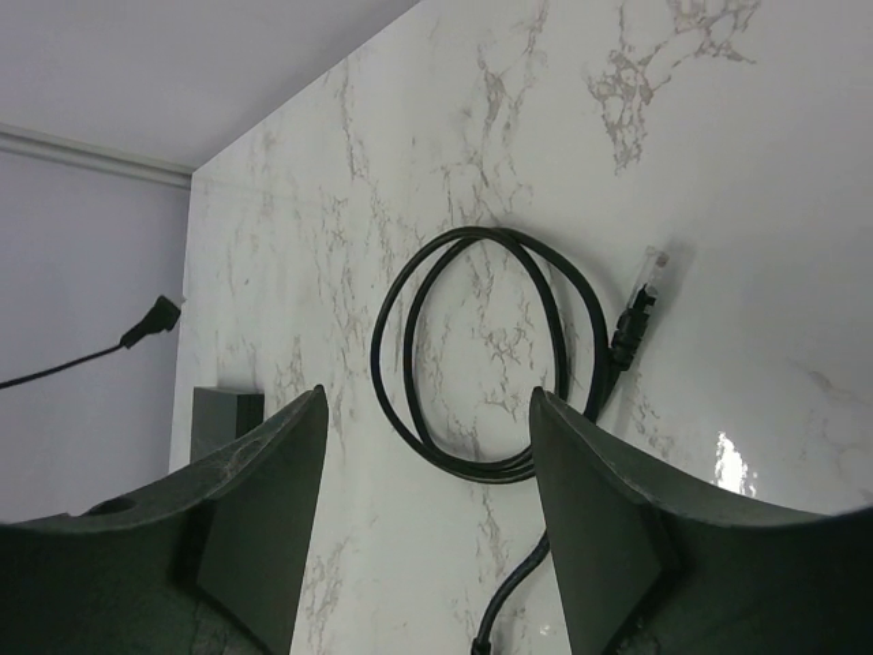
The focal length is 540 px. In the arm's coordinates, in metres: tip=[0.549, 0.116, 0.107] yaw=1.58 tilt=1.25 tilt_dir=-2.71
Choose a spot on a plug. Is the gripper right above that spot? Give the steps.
Plug: at (632, 326)
Spot straight below the gripper: (614, 407)
Offset right in the image ≈ 0.016 m
Offset up in the image ≈ 0.029 m
Image right, in the arm's axes = (cos(yaw), sin(yaw)) = (cos(1.58), sin(1.58)) = (-0.009, 1.000)
Image up, in the arm's axes = (-sin(yaw), cos(yaw)) = (-1.000, -0.009)
Move = offset right × image right + offset up × image up = 0.016 × (-0.009, 1.000) + 0.029 × (-1.000, -0.009) = (-0.029, 0.016) m
Goal = tip + move = (0.549, 0.116) + (-0.029, 0.016) = (0.520, 0.132) m
Distance to move = √((-0.029)² + 0.016²) = 0.033 m
Lined up (within 0.02 m)? 0.033 ≥ 0.02, so no
